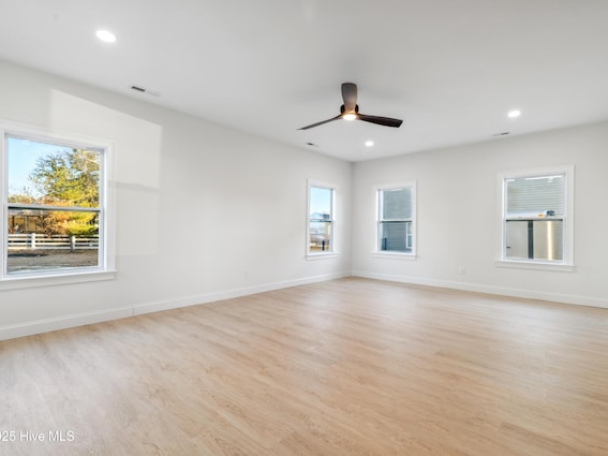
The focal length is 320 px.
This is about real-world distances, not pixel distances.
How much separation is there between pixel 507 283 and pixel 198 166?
5557 millimetres

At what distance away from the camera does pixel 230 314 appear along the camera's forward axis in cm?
433

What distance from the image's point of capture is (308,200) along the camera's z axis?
669cm

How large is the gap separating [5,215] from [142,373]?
92.6 inches

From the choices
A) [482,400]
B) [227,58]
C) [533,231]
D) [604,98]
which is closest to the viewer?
[482,400]

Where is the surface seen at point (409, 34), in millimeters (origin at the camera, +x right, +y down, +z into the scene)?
(901, -1646, 2683)

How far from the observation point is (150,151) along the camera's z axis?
4427mm

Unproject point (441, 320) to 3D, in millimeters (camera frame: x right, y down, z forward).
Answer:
(1769, 1184, 4017)

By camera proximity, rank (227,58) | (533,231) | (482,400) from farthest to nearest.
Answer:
1. (533,231)
2. (227,58)
3. (482,400)

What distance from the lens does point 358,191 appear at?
7.68m

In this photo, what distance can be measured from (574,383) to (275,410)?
2.27 metres

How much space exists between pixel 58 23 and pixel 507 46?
3.85m

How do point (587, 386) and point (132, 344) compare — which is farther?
point (132, 344)

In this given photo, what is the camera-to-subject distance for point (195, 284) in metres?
4.93

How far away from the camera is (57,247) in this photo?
3822 mm

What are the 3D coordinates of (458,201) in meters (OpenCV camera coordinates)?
(3.02, -0.52, 6.08)

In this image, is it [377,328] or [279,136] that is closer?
[377,328]

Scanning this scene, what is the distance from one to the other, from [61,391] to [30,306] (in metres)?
1.74

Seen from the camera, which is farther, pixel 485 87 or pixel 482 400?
pixel 485 87

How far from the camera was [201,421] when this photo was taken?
1.97m

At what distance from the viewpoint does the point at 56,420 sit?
201 cm

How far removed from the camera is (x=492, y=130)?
509cm

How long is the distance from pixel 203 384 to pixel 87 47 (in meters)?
3.19
